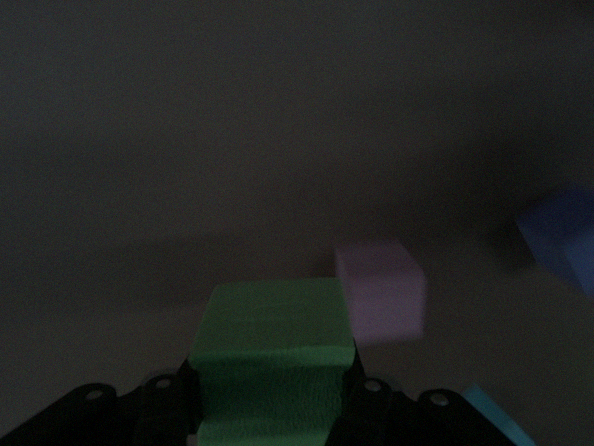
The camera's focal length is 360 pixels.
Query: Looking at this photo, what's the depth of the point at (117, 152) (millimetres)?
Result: 280 mm
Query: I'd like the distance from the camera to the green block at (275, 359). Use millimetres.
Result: 126 mm
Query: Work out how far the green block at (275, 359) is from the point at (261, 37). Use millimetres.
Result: 226 mm
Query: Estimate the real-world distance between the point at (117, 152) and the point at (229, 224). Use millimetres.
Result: 104 mm
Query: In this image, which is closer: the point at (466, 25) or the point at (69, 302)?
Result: the point at (466, 25)
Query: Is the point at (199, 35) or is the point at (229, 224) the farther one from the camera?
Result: the point at (229, 224)
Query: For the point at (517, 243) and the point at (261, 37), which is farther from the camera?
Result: the point at (517, 243)
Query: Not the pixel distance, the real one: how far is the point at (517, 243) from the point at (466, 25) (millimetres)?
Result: 205 mm
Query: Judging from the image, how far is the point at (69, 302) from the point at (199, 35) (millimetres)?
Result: 258 mm
